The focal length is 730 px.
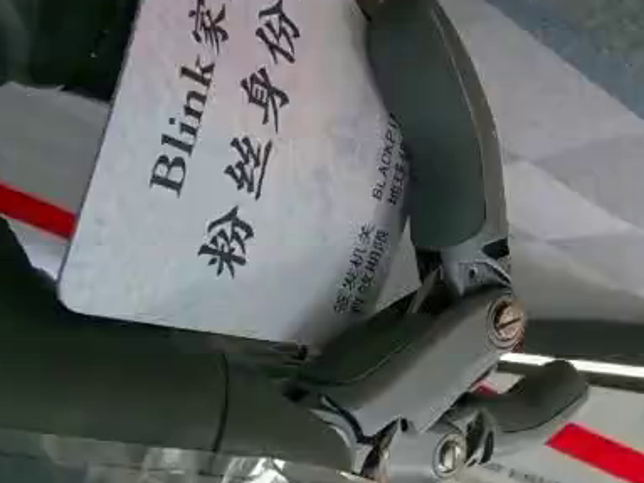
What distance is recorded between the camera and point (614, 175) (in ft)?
6.595

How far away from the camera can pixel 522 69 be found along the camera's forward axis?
1.695 metres

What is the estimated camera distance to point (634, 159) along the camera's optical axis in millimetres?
1872

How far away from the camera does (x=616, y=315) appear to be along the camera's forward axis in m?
3.401

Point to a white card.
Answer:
[249, 125]

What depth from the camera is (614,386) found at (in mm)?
3330

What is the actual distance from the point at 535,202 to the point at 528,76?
84.1 centimetres

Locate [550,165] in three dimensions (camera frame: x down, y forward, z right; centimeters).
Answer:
(-22.9, 212.4, 69.4)

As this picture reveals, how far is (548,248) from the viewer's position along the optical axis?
9.369ft

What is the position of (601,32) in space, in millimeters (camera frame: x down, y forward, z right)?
(-437, 1426, 581)

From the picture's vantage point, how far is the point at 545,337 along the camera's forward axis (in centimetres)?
389.0

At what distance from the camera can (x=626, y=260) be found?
8.656 ft

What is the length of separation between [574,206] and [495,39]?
929 mm
